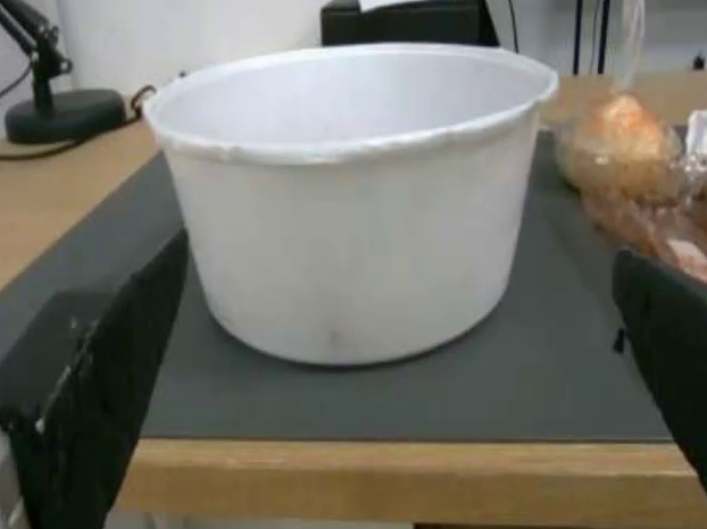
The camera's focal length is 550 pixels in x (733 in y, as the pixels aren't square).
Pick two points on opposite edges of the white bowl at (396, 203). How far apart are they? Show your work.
Actual size: about 17.6 cm
Opposite edges: (182, 213), (525, 197)
Size in the image = sqrt((525 - 182)^2 + (213 - 197)^2) = 343 px
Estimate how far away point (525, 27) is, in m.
2.779
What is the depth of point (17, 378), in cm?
8.1
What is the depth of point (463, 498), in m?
0.238
